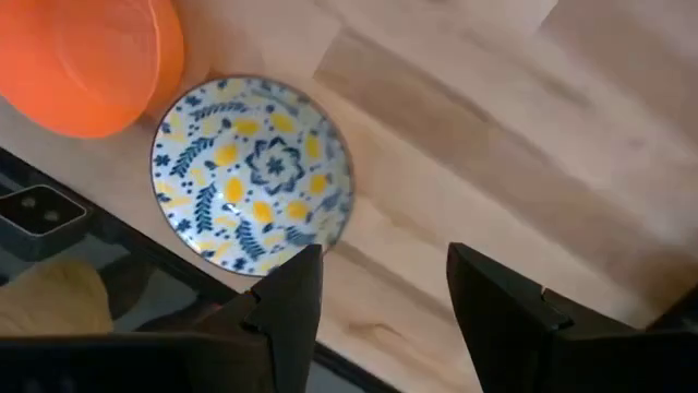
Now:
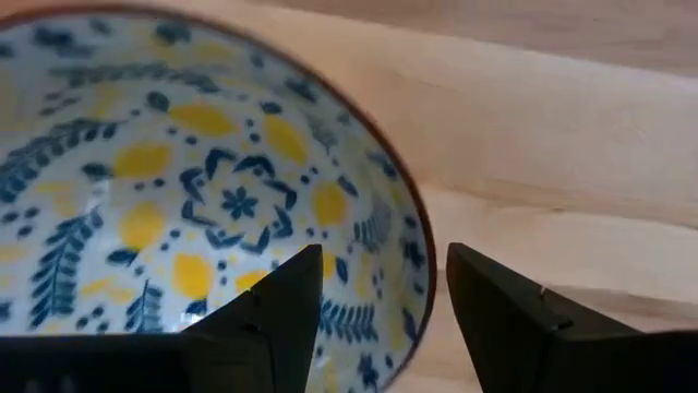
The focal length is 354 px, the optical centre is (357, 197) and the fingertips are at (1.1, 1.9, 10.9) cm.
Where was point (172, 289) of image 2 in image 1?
[222, 192]
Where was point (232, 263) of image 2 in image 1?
[256, 194]
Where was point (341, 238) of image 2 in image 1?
[316, 201]
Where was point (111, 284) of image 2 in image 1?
[200, 174]
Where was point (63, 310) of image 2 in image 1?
[181, 174]
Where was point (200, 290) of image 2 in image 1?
[234, 199]
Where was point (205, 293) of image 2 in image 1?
[236, 201]
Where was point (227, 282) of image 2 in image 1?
[249, 201]
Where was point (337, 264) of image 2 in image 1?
[308, 214]
